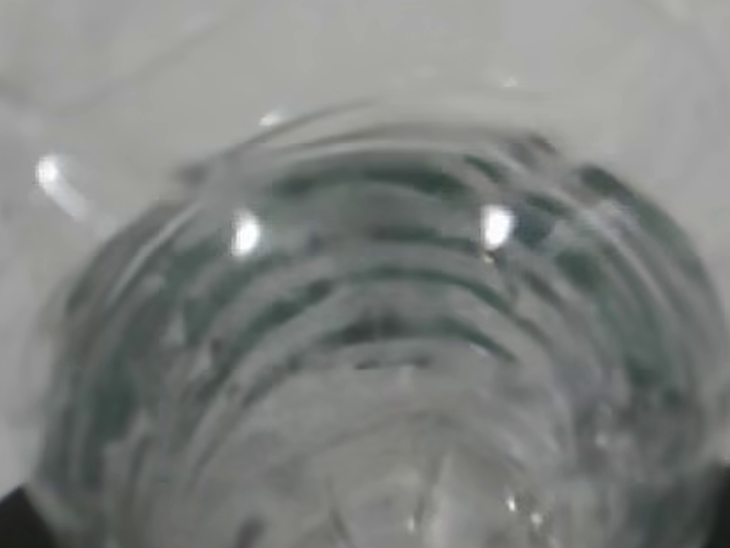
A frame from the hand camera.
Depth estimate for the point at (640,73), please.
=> Its depth is about 27.0 cm.
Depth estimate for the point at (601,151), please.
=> Its depth is about 24.4 cm.
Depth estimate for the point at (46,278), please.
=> Its depth is about 23.1 cm.
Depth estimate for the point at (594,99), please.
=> Its depth is about 26.3 cm.
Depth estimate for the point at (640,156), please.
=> Its depth is about 24.0 cm.
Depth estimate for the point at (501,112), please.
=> Its depth is about 26.5 cm.
